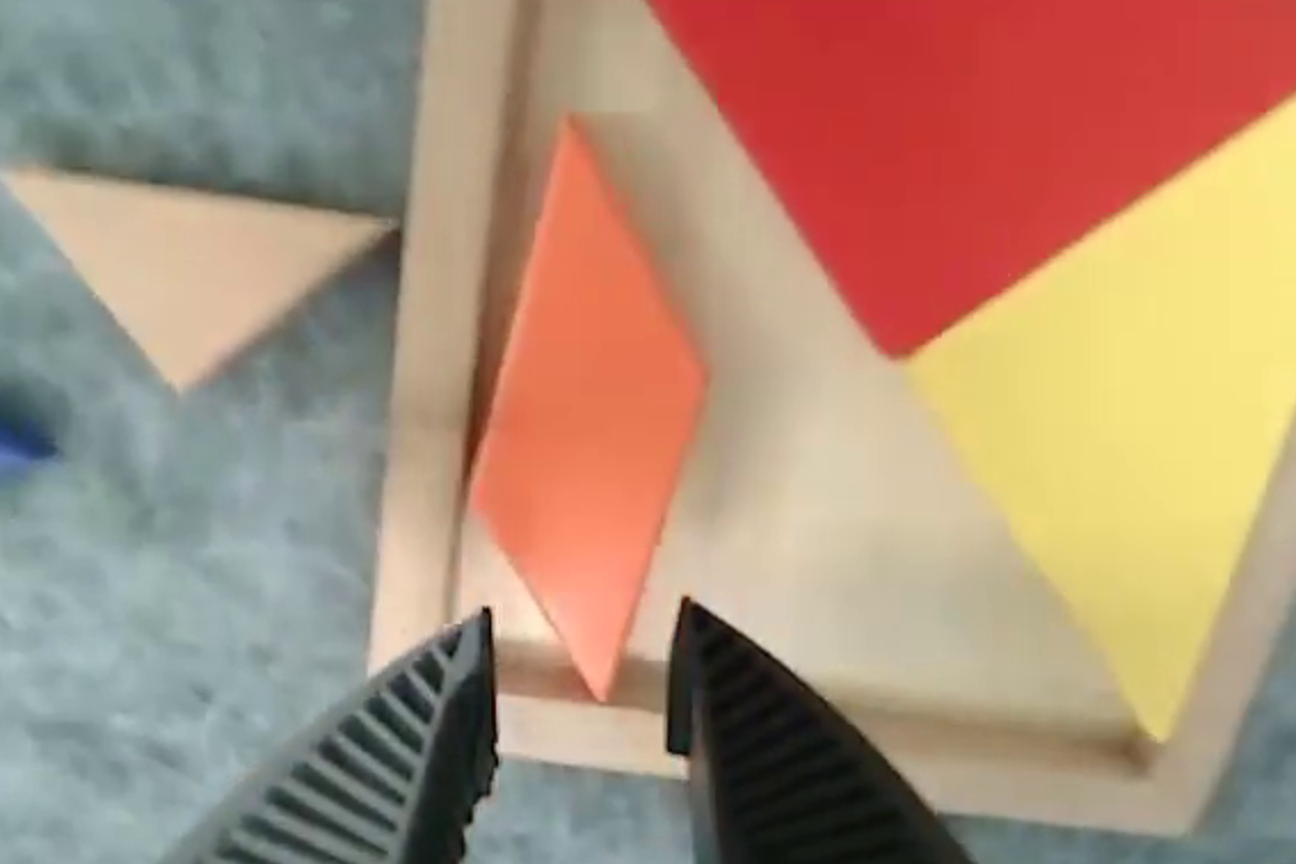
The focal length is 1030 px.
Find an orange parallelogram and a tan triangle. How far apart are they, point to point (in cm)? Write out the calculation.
Orange parallelogram: pixel (590, 424), depth ≈ 13.3 cm
Tan triangle: pixel (186, 266), depth ≈ 12.9 cm
Gap in the image plane ≈ 5.4 cm
Depth gap = 13.3 - 12.9 = 0.4 cm
Total distance = √(gap in the image plane² + depth gap²) = √(5.4² + 0.4²) = 5.4 cm
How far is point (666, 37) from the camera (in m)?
0.124
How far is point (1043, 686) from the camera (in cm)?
15.4
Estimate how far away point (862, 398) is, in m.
0.140
